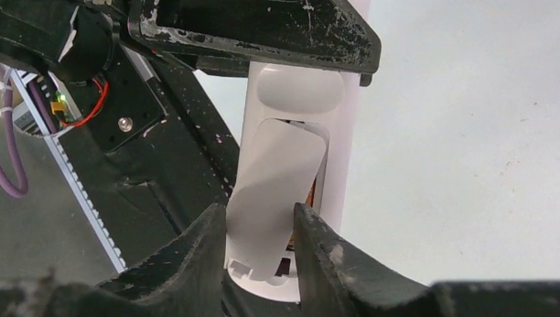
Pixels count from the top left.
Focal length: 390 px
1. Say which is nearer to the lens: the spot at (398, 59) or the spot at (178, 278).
The spot at (178, 278)
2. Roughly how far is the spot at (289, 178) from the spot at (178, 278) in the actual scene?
7.8 cm
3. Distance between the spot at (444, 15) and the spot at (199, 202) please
28.4 cm
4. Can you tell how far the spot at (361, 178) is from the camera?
35.5 cm
